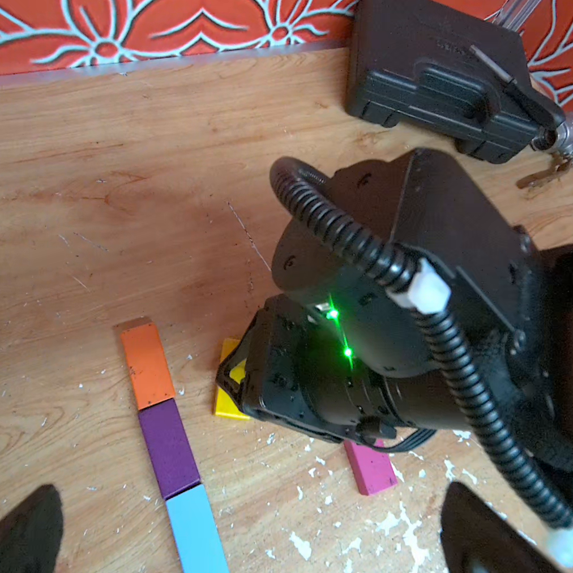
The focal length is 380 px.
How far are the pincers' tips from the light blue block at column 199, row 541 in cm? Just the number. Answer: 20.6
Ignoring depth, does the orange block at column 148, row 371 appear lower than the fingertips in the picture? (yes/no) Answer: no
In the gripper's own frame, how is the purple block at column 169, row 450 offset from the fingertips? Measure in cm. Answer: 6.1 left, then 14.0 down, then 13.8 forward
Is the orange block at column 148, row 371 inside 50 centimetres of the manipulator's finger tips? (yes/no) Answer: yes
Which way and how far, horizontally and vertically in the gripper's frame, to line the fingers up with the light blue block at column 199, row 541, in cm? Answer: 3.7 left, then 17.7 down
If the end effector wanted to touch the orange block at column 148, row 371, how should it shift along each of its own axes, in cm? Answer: 8.2 left, then 10.3 down, then 17.8 forward
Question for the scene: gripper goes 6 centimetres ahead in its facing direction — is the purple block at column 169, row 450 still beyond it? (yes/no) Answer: yes
